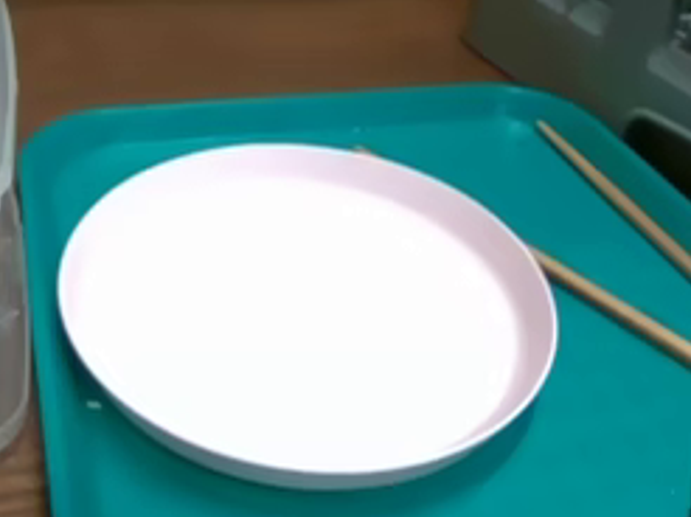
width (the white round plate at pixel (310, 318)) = 18.2 centimeters
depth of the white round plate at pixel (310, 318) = 35.6 centimeters
